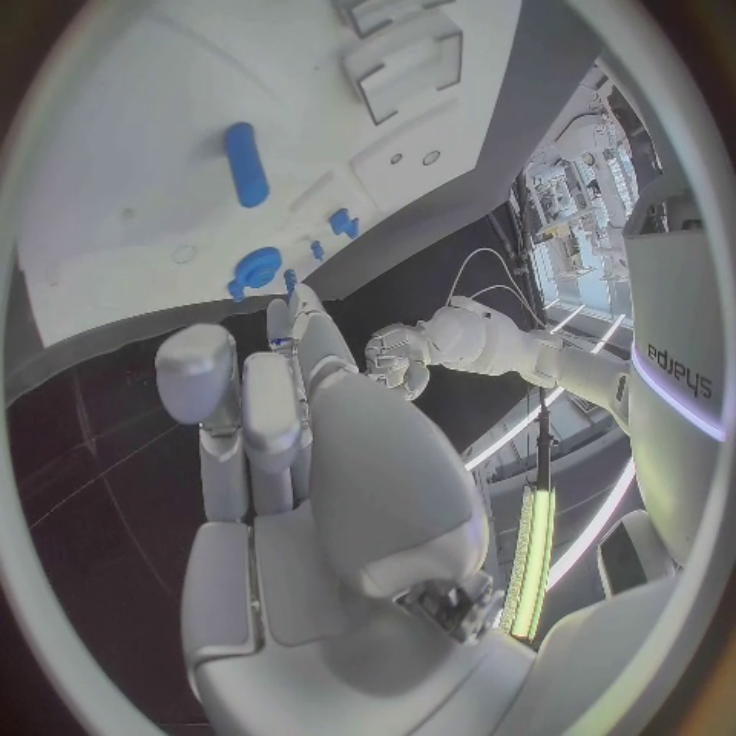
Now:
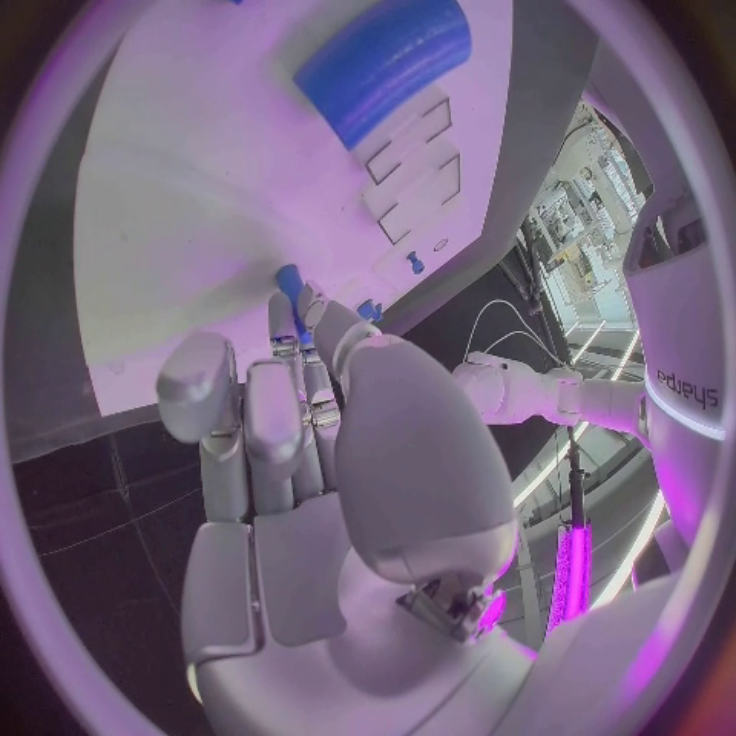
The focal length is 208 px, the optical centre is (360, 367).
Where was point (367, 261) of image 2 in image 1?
[344, 152]
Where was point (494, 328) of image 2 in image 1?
[480, 277]
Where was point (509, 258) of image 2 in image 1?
[499, 212]
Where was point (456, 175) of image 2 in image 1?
[456, 59]
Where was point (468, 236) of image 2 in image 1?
[461, 164]
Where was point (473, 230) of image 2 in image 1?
[467, 158]
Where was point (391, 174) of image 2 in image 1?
[380, 30]
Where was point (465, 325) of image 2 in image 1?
[447, 272]
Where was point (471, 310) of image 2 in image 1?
[454, 257]
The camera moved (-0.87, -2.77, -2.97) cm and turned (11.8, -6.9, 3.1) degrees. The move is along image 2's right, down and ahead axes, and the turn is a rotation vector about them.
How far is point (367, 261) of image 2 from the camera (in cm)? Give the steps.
Match in image 1: (344, 152)
Lens distortion: too large to triangulate
Depth by eye ≈ 19.2 cm
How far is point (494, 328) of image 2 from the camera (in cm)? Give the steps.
Match in image 1: (480, 277)
Lens distortion: too large to triangulate
Depth by eye ≈ 66.4 cm
